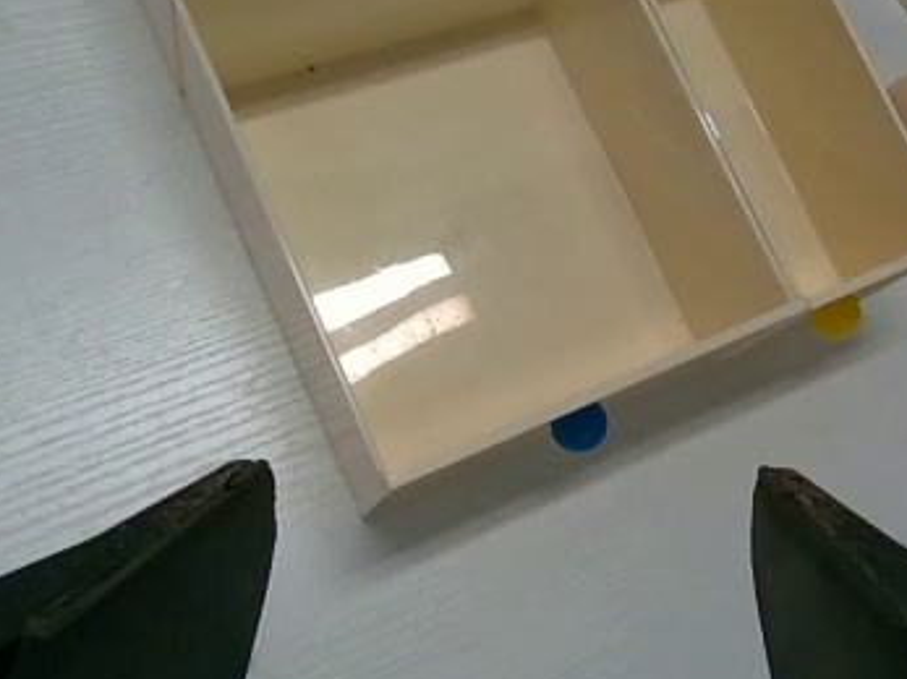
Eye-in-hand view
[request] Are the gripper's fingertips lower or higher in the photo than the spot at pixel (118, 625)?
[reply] higher
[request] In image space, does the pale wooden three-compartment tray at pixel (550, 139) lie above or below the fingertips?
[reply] above
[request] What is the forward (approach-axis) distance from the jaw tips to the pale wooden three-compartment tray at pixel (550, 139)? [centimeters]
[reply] 24.4
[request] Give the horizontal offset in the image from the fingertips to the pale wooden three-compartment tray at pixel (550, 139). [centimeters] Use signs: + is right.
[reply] 0.6
